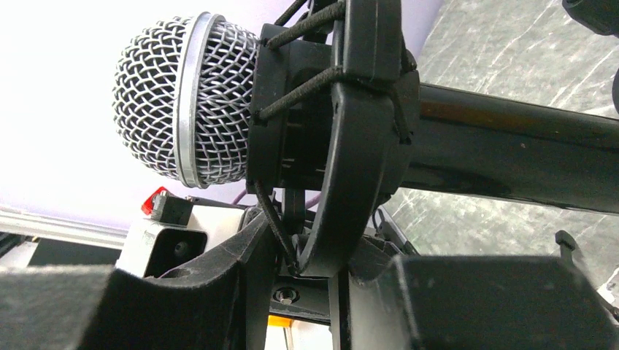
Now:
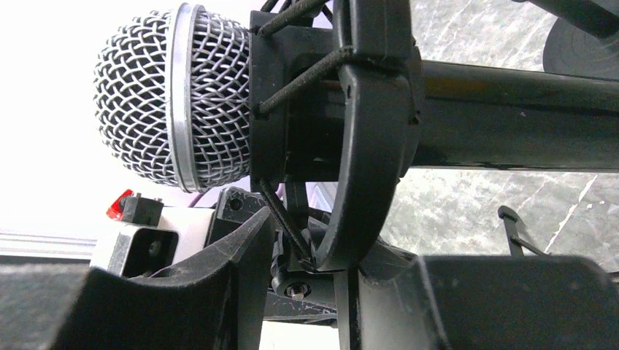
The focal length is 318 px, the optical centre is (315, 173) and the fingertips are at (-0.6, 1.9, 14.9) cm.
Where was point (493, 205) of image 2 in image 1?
[547, 231]
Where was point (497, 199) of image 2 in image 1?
[553, 225]
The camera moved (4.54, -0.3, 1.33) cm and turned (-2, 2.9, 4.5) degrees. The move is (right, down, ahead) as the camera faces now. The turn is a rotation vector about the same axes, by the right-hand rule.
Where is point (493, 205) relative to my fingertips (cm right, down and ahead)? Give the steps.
Same point in image 1: (547, 231)
Lens distortion: small, but the parallax is too slight for a reliable depth
Estimated depth ≈ 33.5 cm
Right of the camera ≈ 18.9 cm
Down from the camera ≈ 3.5 cm
Offset = (right, down, depth) - fingertips = (18.9, 3.5, 33.5) - (-0.6, 1.9, 14.9) = (19.5, 1.6, 18.6) cm
Is that point where the fingertips would close? no
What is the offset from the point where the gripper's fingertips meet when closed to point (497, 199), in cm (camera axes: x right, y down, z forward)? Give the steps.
Same point in image 1: (553, 225)
Lens distortion: small
With the camera's turn undone = (553, 225) rotated by (2, -2.9, -4.5) degrees = (531, 195)
Shift in x = 531 - 497 = 34 px
Pixels from centre = 531 - 315 = 216 px
Depth = (focal length * move right - pixels from centre * move ahead) / shift = (318 * 4.54 - 216 * 1.33) / 34 = (1443.72 - 287.28) / 34 = 1156.44 / 34 = 34.0 cm
Right of the camera ≈ 19.7 cm
Down from the camera ≈ 2.8 cm
Offset = (right, down, depth) - fingertips = (19.7, 2.8, 34.0) - (-0.6, 1.9, 14.9) = (20.3, 0.9, 19.1) cm
Is that point where the fingertips would close? no
